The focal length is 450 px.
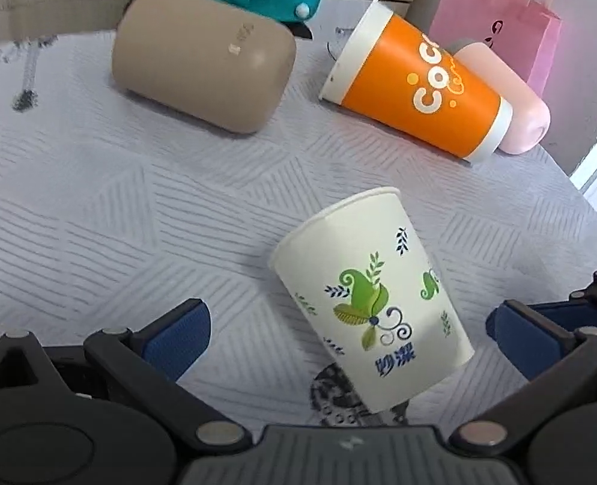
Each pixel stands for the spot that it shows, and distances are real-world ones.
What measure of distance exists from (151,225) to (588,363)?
0.675 ft

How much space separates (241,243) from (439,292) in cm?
10.8

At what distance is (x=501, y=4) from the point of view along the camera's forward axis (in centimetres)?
77.0

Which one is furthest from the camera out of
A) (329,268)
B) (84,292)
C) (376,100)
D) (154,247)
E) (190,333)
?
(376,100)

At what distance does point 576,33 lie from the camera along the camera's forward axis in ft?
2.259

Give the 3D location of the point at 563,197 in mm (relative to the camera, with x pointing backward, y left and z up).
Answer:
(-353, -238, 37)

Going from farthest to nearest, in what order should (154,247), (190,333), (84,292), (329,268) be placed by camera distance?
(154,247) → (84,292) → (329,268) → (190,333)

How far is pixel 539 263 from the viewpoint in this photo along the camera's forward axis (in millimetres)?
286

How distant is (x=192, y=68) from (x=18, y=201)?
0.124 metres

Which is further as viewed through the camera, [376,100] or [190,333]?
[376,100]

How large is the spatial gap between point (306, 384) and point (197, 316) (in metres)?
0.081

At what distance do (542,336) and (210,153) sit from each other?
22.0 cm

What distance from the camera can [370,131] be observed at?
1.078ft

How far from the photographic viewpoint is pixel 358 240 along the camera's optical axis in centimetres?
16.7

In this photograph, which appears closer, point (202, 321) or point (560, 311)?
point (202, 321)

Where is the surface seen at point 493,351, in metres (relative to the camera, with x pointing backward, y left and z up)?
(-0.230, -0.107, -0.063)

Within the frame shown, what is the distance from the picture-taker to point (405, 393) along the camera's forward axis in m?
0.167

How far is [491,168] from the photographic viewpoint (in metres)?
0.345

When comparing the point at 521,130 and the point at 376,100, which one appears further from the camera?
the point at 521,130

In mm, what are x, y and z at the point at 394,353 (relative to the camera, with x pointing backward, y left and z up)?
(-164, -35, -42)

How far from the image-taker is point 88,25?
75.2cm

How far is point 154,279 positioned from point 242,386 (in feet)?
0.217

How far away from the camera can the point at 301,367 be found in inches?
7.86
